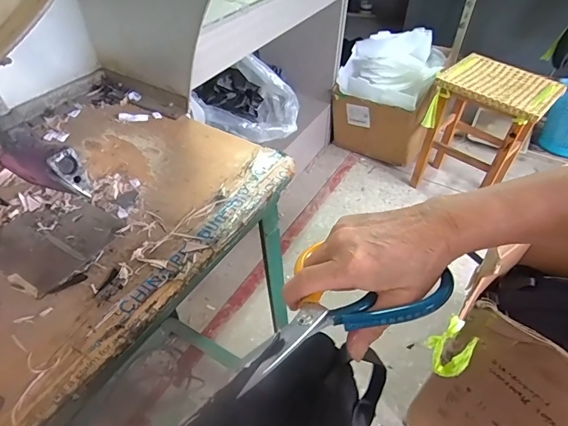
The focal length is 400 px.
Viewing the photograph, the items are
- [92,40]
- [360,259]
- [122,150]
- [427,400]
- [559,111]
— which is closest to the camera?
[360,259]

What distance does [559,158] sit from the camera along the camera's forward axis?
6.108 ft

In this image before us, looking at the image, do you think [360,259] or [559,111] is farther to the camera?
[559,111]

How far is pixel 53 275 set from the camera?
361 millimetres

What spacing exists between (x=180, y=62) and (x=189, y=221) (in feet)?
0.779

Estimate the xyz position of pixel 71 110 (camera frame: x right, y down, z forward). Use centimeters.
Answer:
(-29.8, -14.3, 56.5)

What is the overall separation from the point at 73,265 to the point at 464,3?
2.061 metres

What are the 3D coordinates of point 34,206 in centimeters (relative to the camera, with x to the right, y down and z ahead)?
(-26.0, -0.7, 42.3)

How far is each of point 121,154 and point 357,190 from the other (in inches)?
51.11

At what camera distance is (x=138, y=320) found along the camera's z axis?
0.333 metres

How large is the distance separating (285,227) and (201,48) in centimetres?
79.2

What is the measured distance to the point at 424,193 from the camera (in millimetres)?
1695

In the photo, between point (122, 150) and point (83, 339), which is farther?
point (122, 150)

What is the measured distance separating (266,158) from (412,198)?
1289 millimetres

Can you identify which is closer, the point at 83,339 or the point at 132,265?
the point at 83,339

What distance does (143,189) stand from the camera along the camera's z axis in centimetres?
45.3

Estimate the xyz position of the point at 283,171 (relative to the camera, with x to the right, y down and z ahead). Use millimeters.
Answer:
(-1, -50, 487)

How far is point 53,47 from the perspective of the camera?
0.550 m

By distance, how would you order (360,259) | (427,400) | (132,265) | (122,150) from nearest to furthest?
(360,259) < (132,265) < (122,150) < (427,400)

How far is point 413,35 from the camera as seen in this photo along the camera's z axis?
1762 mm

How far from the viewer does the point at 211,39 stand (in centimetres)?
92.3

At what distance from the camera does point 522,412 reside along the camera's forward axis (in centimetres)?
63.6

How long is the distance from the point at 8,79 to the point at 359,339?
1.789ft
